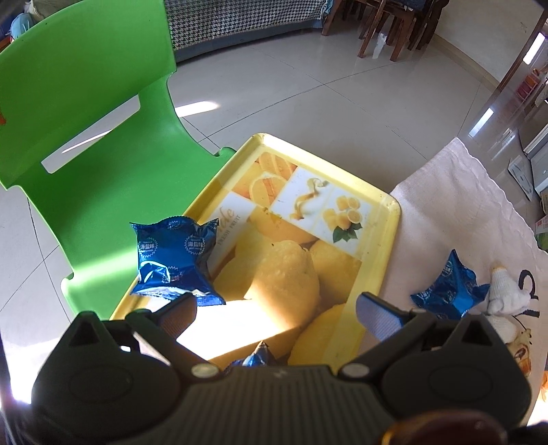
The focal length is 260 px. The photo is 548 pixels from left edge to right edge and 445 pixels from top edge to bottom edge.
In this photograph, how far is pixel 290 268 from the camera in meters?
0.268

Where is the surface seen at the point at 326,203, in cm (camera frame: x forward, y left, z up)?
(31.5, -5.7, 4.1)

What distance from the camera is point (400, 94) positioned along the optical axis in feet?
3.439

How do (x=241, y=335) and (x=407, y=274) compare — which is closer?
(x=241, y=335)

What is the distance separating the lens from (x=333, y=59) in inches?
43.04

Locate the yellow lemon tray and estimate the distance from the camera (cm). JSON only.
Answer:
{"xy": [394, 219], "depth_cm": 30.8}

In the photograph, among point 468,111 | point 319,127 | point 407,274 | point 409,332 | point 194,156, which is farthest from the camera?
point 468,111

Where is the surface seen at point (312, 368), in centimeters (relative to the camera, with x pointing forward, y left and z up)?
(6.1, -0.8, -3.5)

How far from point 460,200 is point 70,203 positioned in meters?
0.595

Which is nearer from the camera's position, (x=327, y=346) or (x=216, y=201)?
(x=327, y=346)

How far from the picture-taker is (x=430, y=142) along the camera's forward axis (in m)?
0.898

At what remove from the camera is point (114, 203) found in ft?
0.968

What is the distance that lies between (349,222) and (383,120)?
0.799m

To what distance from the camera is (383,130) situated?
0.856 m

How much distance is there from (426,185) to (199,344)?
0.371 metres

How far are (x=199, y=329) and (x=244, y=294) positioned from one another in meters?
0.057

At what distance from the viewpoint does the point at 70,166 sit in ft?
0.854

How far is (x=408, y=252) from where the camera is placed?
1.011 ft
